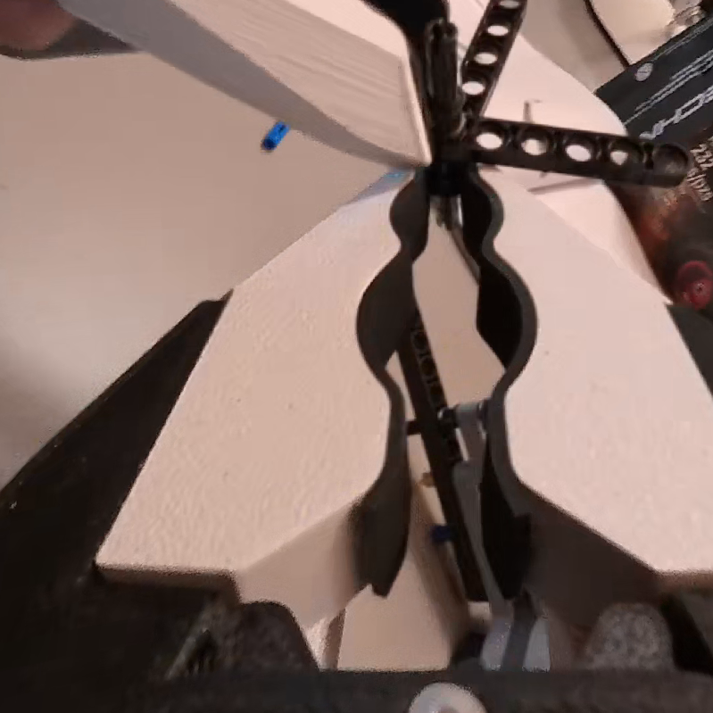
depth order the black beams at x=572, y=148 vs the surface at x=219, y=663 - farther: The black beams at x=572, y=148.
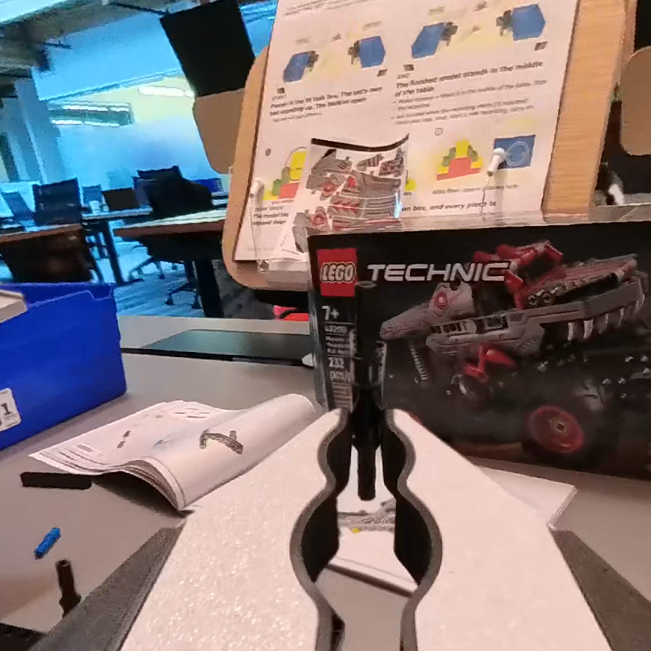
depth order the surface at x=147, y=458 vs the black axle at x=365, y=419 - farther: The surface at x=147, y=458.
